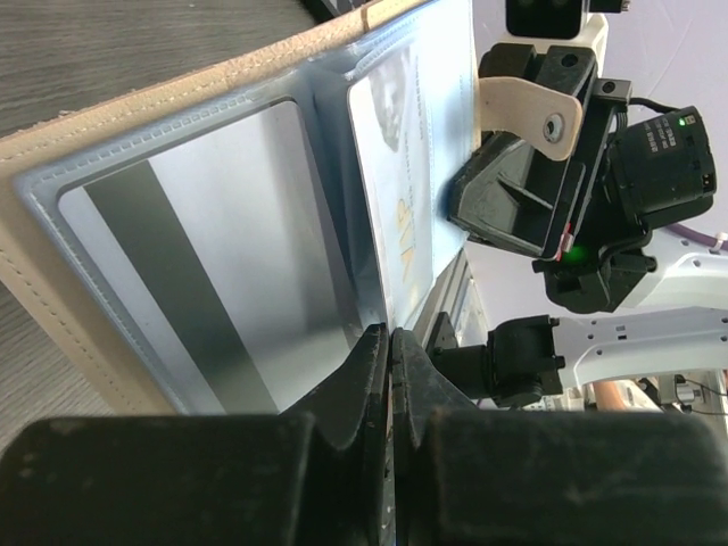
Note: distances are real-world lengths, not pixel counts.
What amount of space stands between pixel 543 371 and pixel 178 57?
0.42m

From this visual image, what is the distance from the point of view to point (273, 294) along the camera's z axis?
0.13 m

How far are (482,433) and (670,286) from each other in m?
0.39

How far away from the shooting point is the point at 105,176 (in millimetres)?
88

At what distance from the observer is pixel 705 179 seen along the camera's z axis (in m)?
0.28

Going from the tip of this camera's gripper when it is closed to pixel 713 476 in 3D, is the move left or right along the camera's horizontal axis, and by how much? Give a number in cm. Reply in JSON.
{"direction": "right", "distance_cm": 1.6}

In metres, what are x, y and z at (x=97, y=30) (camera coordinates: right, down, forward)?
(-0.132, -0.120, 0.251)

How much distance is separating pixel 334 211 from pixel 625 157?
0.23 meters

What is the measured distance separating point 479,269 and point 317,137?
764 millimetres

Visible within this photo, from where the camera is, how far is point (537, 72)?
23.7 cm

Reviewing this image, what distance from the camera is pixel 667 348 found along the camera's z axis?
448mm

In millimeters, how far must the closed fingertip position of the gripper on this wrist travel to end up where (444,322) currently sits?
504

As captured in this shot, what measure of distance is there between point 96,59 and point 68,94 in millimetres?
29

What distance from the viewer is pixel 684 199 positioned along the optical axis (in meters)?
0.28

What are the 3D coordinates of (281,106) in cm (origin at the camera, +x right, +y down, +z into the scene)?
(-1.8, -3.7, 11.0)

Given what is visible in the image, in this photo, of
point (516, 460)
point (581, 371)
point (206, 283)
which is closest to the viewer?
point (516, 460)

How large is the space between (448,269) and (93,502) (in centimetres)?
71.6

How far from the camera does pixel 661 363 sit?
45.5 centimetres

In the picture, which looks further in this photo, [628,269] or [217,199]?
[628,269]

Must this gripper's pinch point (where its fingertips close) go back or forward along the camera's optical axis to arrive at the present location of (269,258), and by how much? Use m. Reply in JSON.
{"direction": "back", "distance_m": 0.028}

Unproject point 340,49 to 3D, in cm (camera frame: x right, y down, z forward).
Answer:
(-0.5, -5.2, 11.5)

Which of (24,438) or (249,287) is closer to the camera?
(24,438)

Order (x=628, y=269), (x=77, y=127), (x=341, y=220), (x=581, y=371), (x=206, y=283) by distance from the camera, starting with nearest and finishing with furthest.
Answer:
1. (x=77, y=127)
2. (x=206, y=283)
3. (x=341, y=220)
4. (x=628, y=269)
5. (x=581, y=371)

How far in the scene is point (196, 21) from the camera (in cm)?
32.0

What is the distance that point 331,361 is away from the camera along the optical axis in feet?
0.50

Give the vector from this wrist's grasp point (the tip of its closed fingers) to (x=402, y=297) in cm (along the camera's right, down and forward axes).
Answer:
(0.6, -1.1, 0.9)

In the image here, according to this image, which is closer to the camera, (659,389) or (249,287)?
(249,287)
